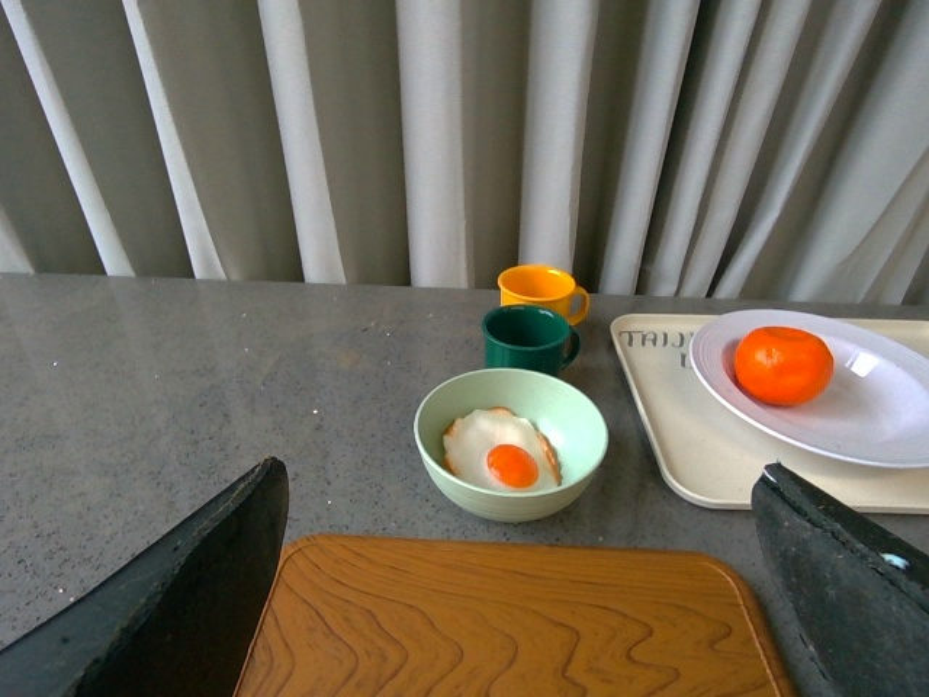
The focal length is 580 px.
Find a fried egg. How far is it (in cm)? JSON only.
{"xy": [495, 450], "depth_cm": 41.5}
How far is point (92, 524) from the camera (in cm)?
38.8
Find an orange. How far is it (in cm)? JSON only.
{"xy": [786, 363], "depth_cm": 47.0}
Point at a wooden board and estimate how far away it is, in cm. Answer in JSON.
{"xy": [369, 616], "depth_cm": 32.1}
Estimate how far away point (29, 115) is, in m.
0.63
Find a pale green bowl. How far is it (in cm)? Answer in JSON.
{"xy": [559, 410], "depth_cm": 43.9}
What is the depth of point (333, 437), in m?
0.47
